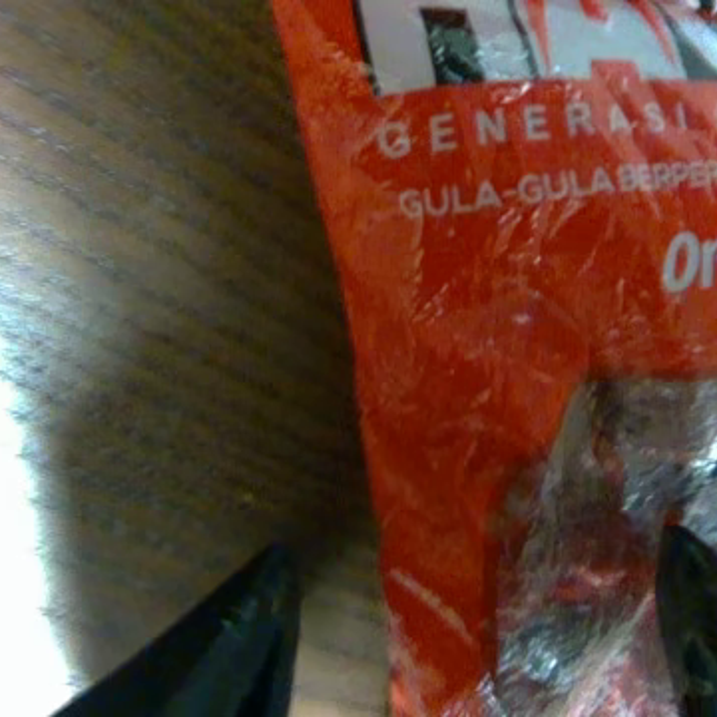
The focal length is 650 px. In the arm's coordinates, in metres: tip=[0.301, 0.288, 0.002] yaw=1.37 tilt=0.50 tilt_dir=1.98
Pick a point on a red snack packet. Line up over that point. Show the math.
Red snack packet: at (638, 180)
Where the gripper would land: (457, 593)
Error right in the image: about 0.009 m
Error up in the image: about 0.056 m
Image right, in the arm's axes = (cos(yaw), sin(yaw)) = (cos(1.37), sin(1.37)) = (0.199, 0.980)
Image up, in the arm's axes = (-sin(yaw), cos(yaw)) = (-0.980, 0.199)
Move = error right * image right + error up * image up = 0.009 * (0.199, 0.980) + 0.056 * (-0.980, 0.199) = (-0.053, 0.020) m
Target = tip + move = (0.301, 0.288) + (-0.053, 0.020) = (0.248, 0.308) m
Distance to move = sqrt((-0.053)^2 + 0.020^2) = 0.057 m
Lined up before moving (within 0.02 m)? 0.057 >= 0.02, so no
